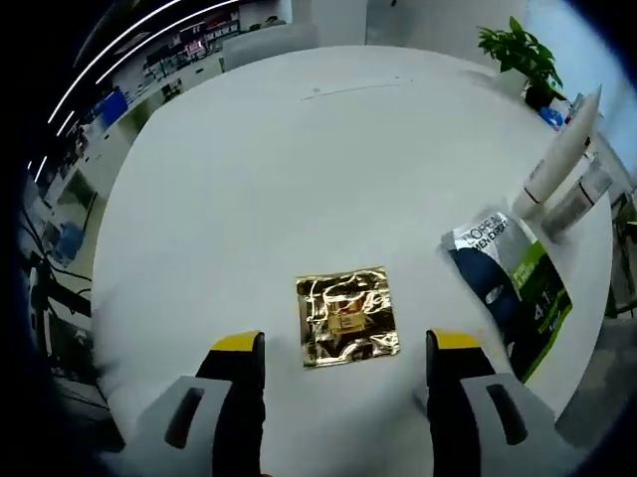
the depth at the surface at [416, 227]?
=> 6.6in from the camera.
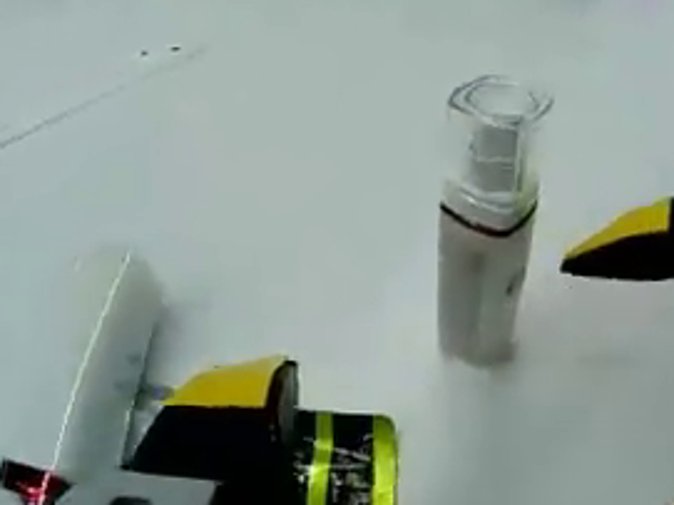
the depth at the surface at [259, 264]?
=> 10.9in from the camera.
